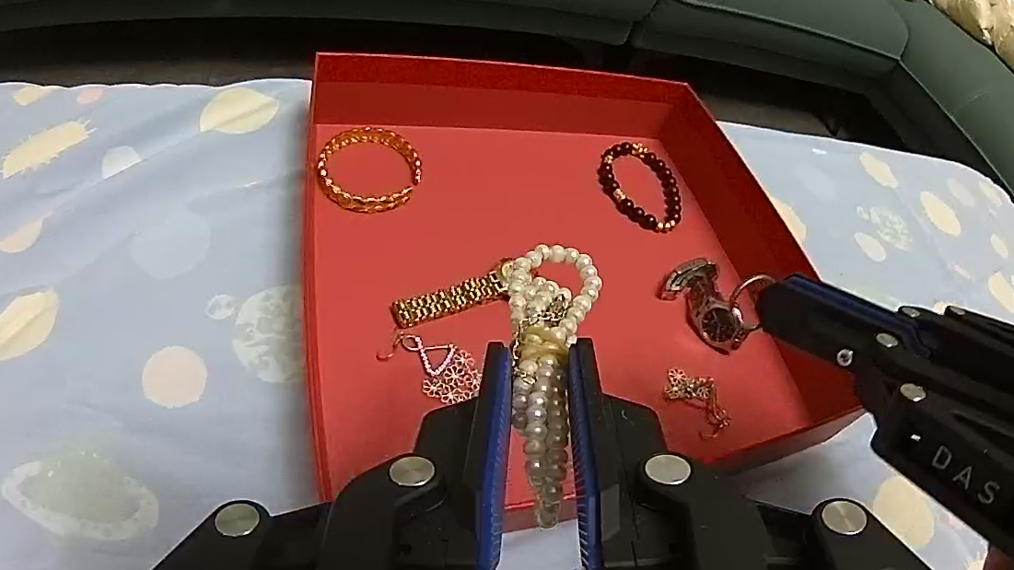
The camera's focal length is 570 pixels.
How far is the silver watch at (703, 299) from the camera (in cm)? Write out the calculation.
Real size ≈ 4.7 cm
Opposite edges: (659, 285), (744, 313)
Size in the image = √((744 - 659)² + (313 - 285)²) = 89 px
Depth = focal length · real size / size in the image = 570 · 4.7 / 89 = 30.1 cm
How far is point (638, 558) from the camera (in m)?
0.068
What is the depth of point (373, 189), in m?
0.290
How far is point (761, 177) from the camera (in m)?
0.405
